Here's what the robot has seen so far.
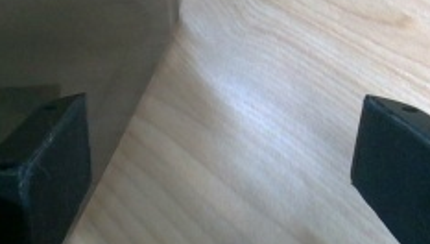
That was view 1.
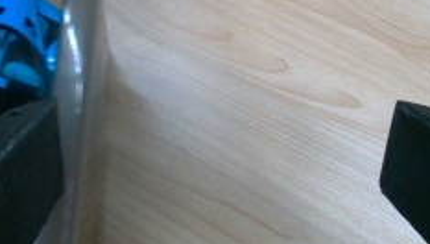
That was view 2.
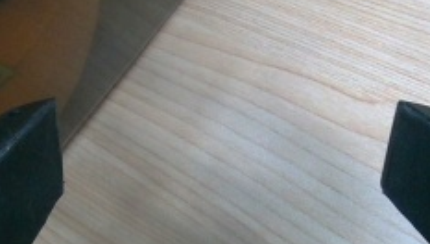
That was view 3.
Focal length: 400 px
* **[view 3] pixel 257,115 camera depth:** 17.0 centimeters
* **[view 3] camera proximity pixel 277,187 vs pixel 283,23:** Pixel 277,187
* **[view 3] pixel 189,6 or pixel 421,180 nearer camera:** Pixel 421,180
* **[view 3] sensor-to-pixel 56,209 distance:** 15.1 centimeters
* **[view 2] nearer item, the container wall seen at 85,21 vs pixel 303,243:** The container wall seen at 85,21
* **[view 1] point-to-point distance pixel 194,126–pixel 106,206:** 4.4 centimeters
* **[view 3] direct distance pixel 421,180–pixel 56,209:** 12.3 centimeters
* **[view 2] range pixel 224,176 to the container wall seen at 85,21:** 14.2 centimeters
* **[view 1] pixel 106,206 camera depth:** 14.3 centimeters
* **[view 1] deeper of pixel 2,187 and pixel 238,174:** Pixel 238,174
